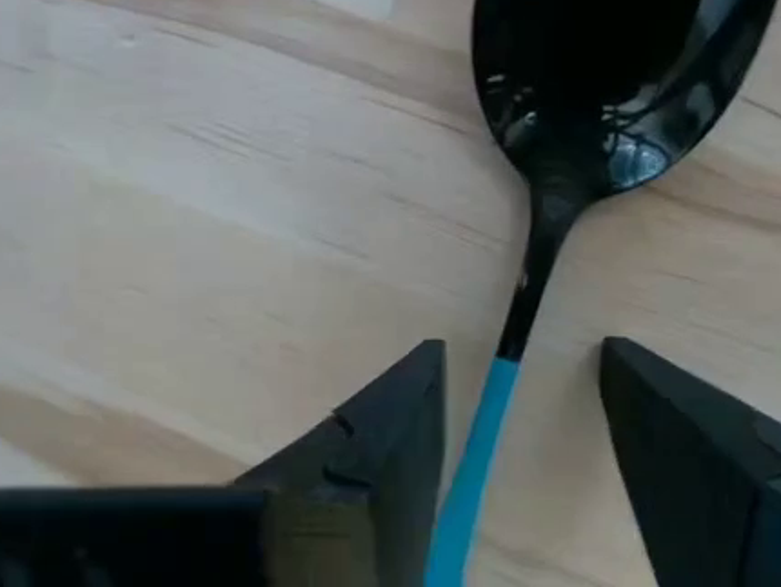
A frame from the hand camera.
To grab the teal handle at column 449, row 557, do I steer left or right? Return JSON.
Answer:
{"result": "left"}
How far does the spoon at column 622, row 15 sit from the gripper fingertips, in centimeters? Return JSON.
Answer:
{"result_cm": 6.0}
